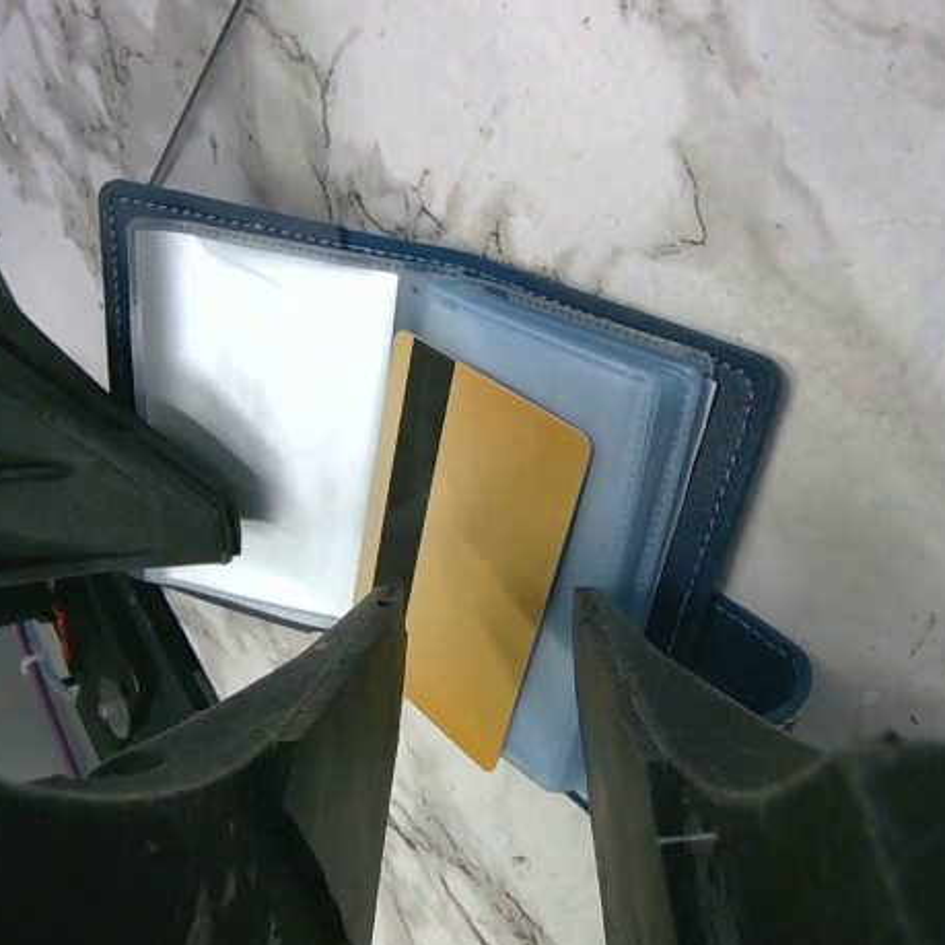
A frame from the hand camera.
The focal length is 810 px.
measured fingertip distance to the wallet at (x=221, y=369): 3 inches
